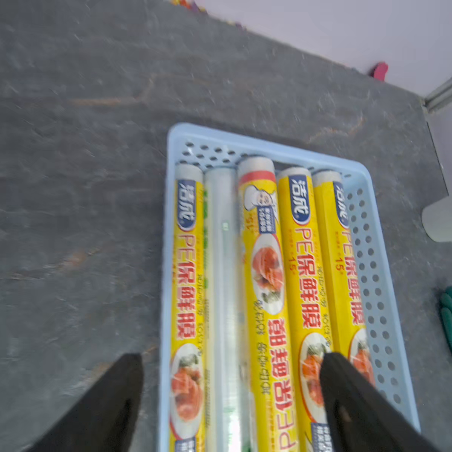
1. To center the gripper on the light-blue basket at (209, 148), go left or right?
left
2. Operator question: is the yellow roll at (310, 319) to the gripper's left in this view? Return a boolean.
false
3. The light-blue basket - up or down from the gripper axis in the wrist image?
up
4. would 77mm of forward travel leave the gripper short of the yellow roll at (310, 319)
Return a boolean.
true
